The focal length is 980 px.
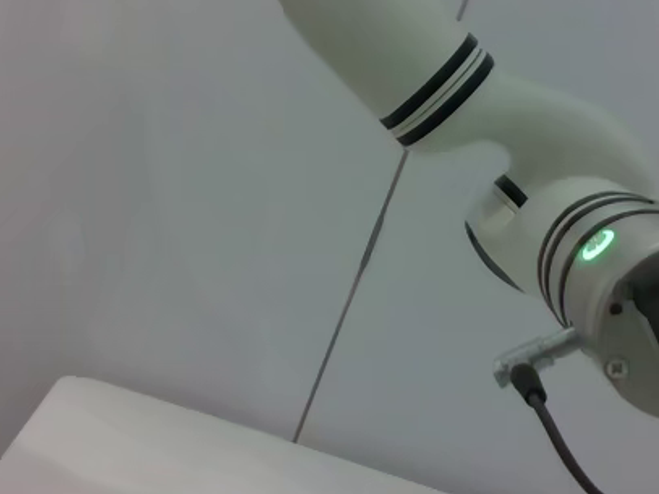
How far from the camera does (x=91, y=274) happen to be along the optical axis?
714 millimetres

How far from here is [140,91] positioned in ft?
2.276

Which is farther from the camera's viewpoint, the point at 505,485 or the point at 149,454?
the point at 505,485

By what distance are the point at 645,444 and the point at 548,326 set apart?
0.427 ft

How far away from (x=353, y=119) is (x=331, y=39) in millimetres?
294

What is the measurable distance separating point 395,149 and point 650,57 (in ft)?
0.659

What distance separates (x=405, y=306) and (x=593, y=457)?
199 mm

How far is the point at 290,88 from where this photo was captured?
2.298 ft

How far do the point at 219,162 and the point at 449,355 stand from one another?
0.226 metres

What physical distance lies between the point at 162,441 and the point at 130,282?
12.7 cm

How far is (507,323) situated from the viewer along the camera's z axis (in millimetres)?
745

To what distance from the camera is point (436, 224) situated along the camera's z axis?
725 mm

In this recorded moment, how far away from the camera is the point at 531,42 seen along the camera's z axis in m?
0.701

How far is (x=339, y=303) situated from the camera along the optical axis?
2.403ft

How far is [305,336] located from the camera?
736 mm

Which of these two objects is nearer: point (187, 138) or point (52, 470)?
point (52, 470)

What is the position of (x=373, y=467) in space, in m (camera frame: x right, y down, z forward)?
(0.034, 0.169, 0.755)

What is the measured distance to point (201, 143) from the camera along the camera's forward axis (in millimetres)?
704

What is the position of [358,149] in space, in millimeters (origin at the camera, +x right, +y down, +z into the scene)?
(21, -71, 712)

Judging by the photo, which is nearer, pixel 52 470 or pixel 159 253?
pixel 52 470

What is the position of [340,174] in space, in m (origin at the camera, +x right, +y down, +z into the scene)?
(0.008, -0.053, 0.714)
